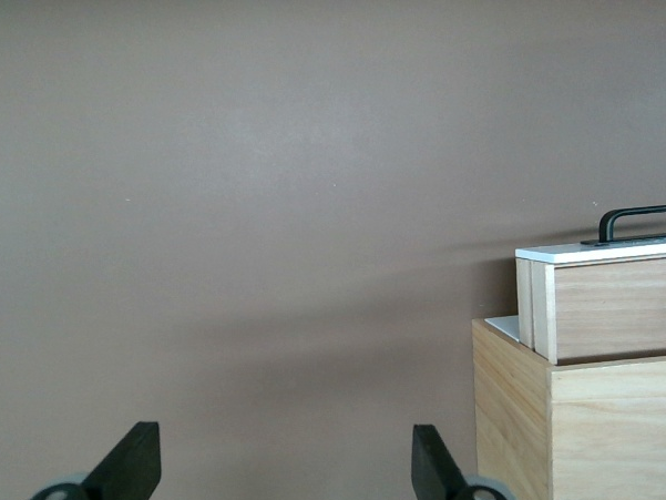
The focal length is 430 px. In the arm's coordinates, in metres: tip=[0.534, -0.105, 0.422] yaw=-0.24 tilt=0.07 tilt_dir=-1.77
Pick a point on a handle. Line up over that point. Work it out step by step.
Handle: pixel (611, 216)
Going straight down, the gripper lands at: (306, 265)
Offset right in the image ≈ 0.311 m
Offset up in the image ≈ 0.067 m
Image right, in the arm's axes = (cos(yaw), sin(yaw)) = (cos(-0.24), sin(-0.24)) = (0.971, -0.238)
Image up, in the arm's axes = (-sin(yaw), cos(yaw)) = (0.238, 0.971)
Move = offset right × image right + offset up × image up = 0.311 × (0.971, -0.238) + 0.067 × (0.238, 0.971) = (0.318, -0.009) m
Goal = tip + move = (0.534, -0.105) + (0.318, -0.009) = (0.852, -0.114) m
Distance to move = √(0.318² + (-0.009)²) = 0.318 m
Lined up already (within 0.02 m)? 0.318 ≥ 0.02, so no
